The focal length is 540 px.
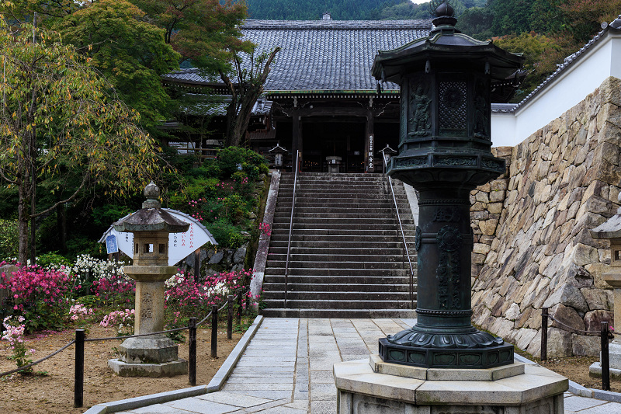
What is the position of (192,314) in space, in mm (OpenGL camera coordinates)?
(-2357, -2133, -10828)

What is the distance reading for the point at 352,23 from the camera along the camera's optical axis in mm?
31531

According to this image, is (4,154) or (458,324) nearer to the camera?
(458,324)

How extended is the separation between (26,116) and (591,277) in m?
10.6

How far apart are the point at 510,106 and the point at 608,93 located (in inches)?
214

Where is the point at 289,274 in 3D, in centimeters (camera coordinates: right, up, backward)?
(-51, -168, -1355)

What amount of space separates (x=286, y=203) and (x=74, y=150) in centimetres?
737

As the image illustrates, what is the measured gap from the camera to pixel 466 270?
4402 mm

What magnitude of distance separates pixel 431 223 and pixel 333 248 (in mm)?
10047

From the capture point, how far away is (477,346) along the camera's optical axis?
166 inches

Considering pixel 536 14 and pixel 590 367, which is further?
pixel 536 14

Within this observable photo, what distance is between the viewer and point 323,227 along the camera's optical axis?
15555mm

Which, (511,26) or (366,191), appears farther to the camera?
(511,26)

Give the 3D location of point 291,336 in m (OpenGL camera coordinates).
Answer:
(-0.34, -2.29, -9.62)

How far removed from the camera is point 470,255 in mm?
4488

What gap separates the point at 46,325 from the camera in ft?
30.6

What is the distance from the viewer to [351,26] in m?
31.1

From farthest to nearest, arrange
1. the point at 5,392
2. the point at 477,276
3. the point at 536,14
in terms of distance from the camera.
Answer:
the point at 536,14 > the point at 477,276 > the point at 5,392

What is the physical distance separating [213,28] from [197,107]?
304 cm

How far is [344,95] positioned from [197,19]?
6.00m

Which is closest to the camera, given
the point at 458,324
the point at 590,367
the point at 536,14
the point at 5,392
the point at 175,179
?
the point at 458,324

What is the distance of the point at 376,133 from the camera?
24.6 m

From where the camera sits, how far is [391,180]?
1850cm
